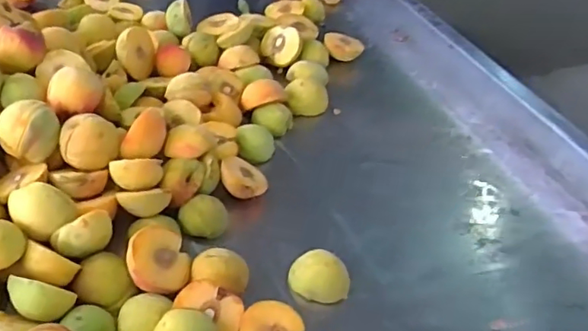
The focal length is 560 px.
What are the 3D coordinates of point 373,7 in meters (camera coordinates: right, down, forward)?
(0.143, -0.296, 1.115)

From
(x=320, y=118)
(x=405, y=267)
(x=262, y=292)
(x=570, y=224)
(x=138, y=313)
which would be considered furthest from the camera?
(x=320, y=118)

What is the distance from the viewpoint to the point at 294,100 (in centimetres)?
81.2

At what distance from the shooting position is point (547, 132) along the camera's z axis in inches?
31.28

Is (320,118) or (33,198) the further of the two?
(320,118)

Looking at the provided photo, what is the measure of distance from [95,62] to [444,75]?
550mm

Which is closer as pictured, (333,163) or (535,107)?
(333,163)

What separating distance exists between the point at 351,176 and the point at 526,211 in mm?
214

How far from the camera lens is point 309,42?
0.922 meters

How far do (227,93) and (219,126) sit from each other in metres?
0.105

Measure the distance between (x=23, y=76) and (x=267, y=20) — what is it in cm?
46.3

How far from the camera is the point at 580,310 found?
2.083ft

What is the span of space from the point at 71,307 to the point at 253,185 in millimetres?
255

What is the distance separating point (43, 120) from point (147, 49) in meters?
0.297

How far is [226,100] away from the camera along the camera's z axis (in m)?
0.757

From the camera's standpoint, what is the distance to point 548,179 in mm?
774

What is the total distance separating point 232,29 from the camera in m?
0.900

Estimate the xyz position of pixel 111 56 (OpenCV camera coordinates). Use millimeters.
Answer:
(-269, -162, 804)

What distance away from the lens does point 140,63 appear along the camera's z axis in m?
0.811

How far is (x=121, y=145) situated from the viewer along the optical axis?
1.976 feet

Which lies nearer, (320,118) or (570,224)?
(570,224)

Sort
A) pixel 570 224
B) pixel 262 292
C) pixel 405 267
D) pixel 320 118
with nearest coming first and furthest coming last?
pixel 262 292 < pixel 405 267 < pixel 570 224 < pixel 320 118

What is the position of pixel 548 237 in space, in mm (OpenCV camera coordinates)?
(288, 85, 696)
